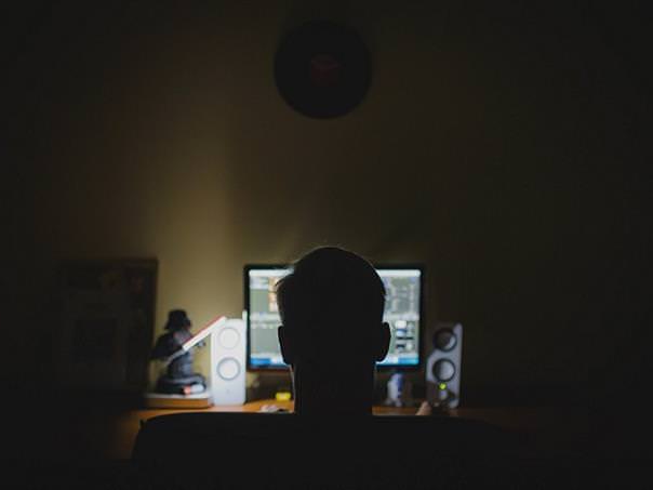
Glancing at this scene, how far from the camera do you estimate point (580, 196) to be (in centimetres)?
221

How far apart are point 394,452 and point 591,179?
5.13 feet

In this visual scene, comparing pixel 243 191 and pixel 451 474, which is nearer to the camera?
pixel 451 474

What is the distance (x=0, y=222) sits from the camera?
2.19 metres

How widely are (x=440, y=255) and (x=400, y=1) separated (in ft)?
3.02

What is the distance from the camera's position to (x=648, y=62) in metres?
2.18

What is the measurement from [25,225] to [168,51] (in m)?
0.81

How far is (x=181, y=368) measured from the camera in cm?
206

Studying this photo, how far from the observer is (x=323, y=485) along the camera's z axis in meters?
1.00

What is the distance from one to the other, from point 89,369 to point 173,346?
0.34 metres

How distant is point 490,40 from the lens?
7.09 ft

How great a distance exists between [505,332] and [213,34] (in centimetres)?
151

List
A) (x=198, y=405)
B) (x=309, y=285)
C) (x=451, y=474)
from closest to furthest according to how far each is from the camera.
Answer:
1. (x=451, y=474)
2. (x=309, y=285)
3. (x=198, y=405)

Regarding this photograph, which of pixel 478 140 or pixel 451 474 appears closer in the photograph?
pixel 451 474

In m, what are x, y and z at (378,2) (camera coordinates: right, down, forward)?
(0.19, -0.86, 2.14)

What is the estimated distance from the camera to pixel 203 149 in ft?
7.16

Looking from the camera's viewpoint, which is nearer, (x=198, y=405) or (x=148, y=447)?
(x=148, y=447)

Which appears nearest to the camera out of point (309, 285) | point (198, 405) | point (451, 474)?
point (451, 474)

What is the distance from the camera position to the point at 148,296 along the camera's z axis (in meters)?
2.15

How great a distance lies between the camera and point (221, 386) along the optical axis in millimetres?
2037

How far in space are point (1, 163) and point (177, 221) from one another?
66 centimetres

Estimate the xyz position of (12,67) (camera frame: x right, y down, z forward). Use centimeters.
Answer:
(-112, -63, 216)

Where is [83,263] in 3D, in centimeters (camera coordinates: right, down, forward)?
(-87, 7, 217)
